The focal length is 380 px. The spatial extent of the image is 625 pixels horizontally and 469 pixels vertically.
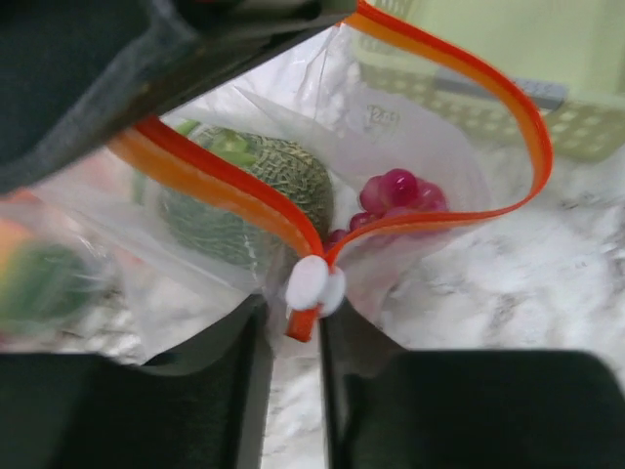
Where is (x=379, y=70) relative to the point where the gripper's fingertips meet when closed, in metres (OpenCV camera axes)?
(0.053, -0.141, 0.127)

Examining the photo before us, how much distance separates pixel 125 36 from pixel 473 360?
0.195 feet

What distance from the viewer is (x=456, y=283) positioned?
0.940ft

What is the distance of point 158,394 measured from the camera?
4.5 cm

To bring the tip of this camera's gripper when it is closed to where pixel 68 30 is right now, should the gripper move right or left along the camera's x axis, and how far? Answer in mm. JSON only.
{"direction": "left", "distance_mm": 30}

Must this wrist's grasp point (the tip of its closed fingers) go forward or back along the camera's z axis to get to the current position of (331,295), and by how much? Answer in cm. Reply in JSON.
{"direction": "back", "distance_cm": 3.6}

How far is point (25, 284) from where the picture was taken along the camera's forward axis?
27.2 cm

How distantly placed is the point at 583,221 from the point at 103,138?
322mm

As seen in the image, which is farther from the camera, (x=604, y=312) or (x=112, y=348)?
(x=112, y=348)

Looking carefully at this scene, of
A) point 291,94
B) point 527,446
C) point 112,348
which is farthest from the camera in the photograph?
point 291,94

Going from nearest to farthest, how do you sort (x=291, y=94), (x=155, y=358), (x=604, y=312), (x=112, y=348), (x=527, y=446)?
(x=527, y=446), (x=155, y=358), (x=604, y=312), (x=112, y=348), (x=291, y=94)

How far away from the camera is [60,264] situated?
27.5 cm

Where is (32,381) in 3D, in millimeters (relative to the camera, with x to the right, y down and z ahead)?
(-24, 12, 32)

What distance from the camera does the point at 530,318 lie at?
270 mm

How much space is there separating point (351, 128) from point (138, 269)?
22.7 centimetres

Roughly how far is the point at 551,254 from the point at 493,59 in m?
0.18

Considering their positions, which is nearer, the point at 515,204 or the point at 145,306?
the point at 515,204

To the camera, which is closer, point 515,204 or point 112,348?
point 515,204

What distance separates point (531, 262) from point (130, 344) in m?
0.33

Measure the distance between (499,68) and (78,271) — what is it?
1.257 feet

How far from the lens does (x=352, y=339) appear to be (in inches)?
3.39

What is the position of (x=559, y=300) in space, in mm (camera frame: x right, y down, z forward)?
(173, 43, 270)

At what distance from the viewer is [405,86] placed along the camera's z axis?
286mm

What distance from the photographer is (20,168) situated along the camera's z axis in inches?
2.91

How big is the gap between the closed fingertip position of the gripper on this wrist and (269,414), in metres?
0.17

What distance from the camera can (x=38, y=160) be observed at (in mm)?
71

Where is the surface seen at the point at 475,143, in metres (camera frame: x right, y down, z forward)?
(0.133, -0.081, 0.319)
